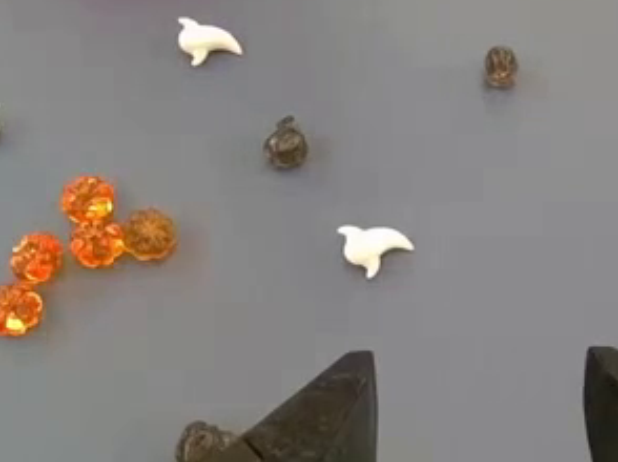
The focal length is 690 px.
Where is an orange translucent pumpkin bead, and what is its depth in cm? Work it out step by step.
Location: (87, 194)
Edges: (62, 199), (114, 199)
Span in the image = 114 - 62 = 52 px
True span ~ 2.4 cm
Depth = focal length * true span / span in the image = 690 * 2.4 / 52 = 31.8 cm
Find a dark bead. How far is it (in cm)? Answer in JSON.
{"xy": [286, 148], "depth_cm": 32.9}
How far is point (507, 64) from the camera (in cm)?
35.8
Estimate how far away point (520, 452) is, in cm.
27.8
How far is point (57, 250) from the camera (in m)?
0.303
